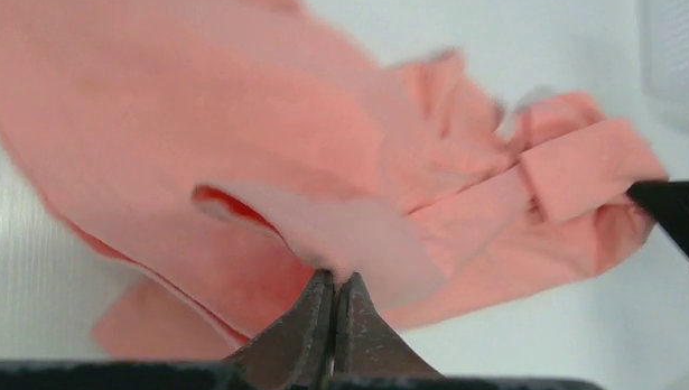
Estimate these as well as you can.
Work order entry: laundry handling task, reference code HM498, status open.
1. Identify the one closer to the camera: the cloth near (259, 142) or the surface at (501, 38). Answer in a sentence.
It's the cloth near (259, 142).
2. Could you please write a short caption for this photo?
A robot gripper pinches a fold of a crumpled pink garment on a white surface.
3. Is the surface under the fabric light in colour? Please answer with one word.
Yes
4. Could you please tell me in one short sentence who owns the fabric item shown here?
I'm sorry, but the photo can't tell me who owns it.
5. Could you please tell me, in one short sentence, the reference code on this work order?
The reference code on the work order is HM498.
6. what is distance between the surface at (270, 381) and the cloth near (259, 142)
In meters, please. Tell me briefly.
Around 0.201 m, point to point.
7. From where the camera stands, is the surface at (521, 262) or the surface at (421, 71) closer? Answer in a sentence.
The closer one is the surface at (421, 71).
